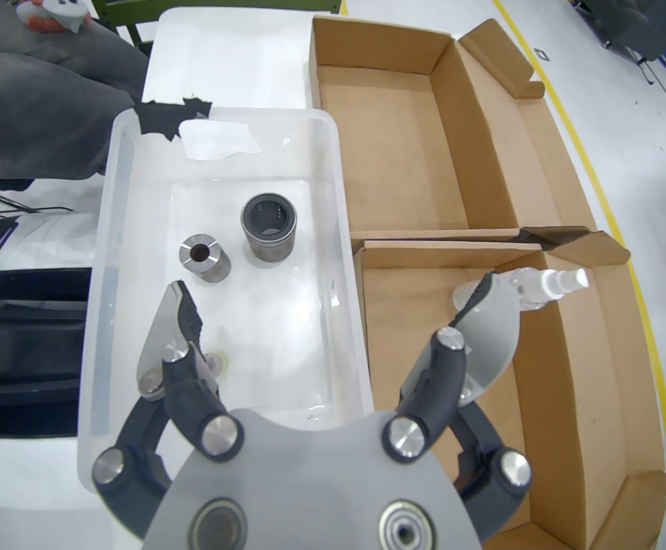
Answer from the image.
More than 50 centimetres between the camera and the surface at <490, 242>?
No
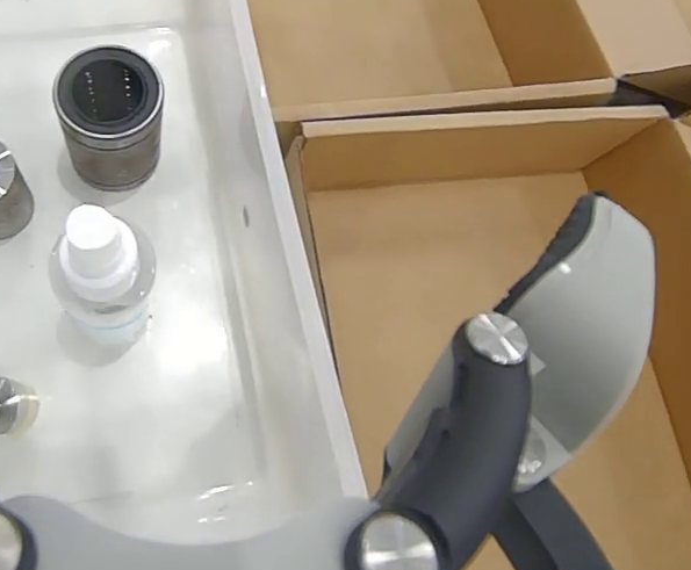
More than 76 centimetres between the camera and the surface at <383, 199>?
No
